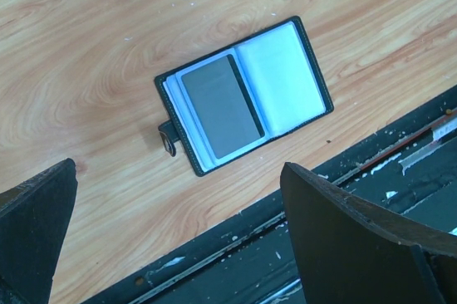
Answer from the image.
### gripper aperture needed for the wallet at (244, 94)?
roughly 0.098m

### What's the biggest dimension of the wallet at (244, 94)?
Best guess, 0.170m.

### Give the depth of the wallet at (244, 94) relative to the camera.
Maybe 0.338m.

